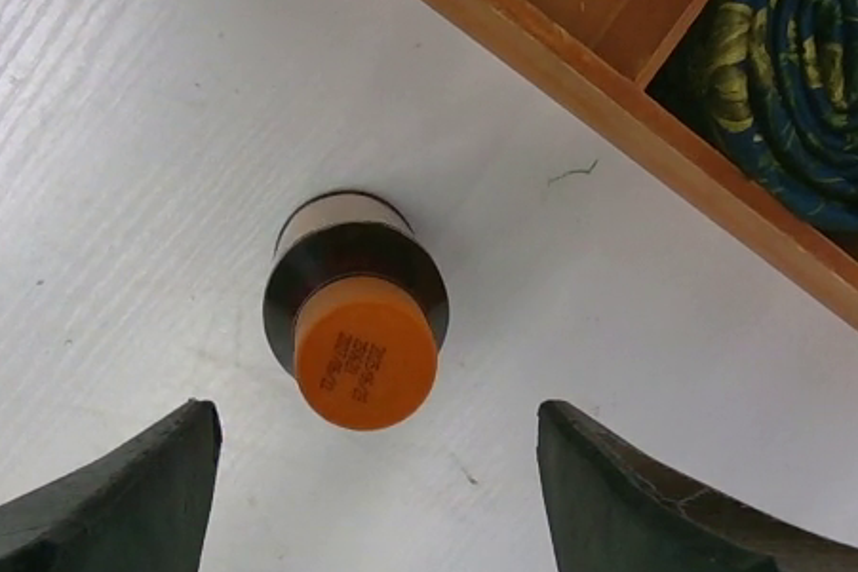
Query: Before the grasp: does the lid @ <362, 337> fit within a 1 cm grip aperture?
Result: no
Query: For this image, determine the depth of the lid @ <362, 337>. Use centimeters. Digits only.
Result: 14.4
